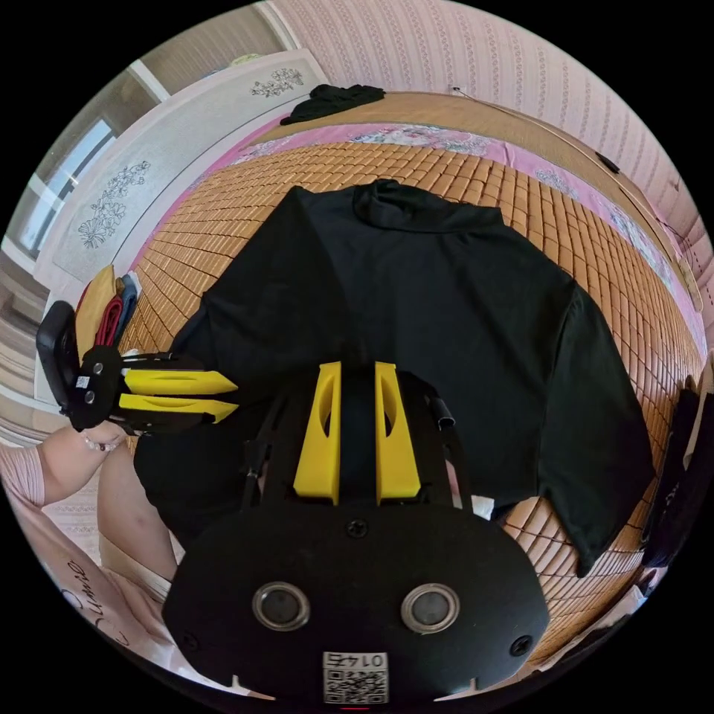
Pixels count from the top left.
Question: what depth is point (481, 451) at
A) 31.8 cm
B) 13.3 cm
C) 20.5 cm
Answer: B

Question: From the camera, how far is point (193, 235)?
A) 160.5 cm
B) 32.9 cm
C) 94.7 cm
D) 55.8 cm
Answer: B

Question: Report the depth value at point (523, 308).
A) 8.3 cm
B) 4.7 cm
C) 25.8 cm
D) 14.6 cm
Answer: D

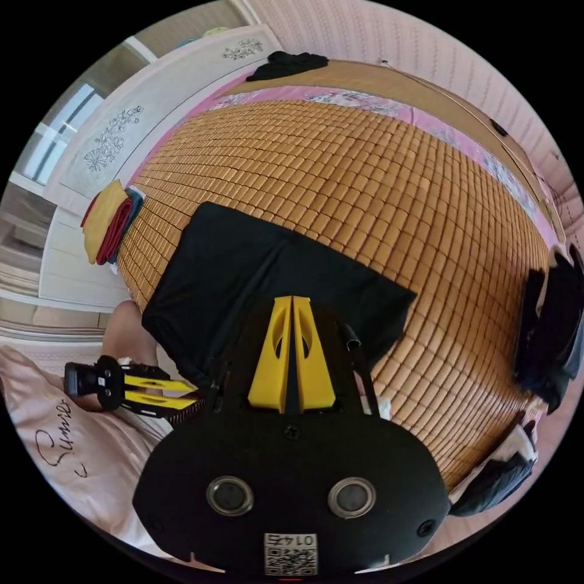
Question: what depth is point (435, 370) at
A) 18.6 cm
B) 32.3 cm
Answer: A

Question: From the camera, how far is point (392, 408)?
A) 42.6 cm
B) 19.4 cm
C) 8.9 cm
Answer: B

Question: Report the depth value at point (375, 319).
A) 20.3 cm
B) 9.8 cm
Answer: A

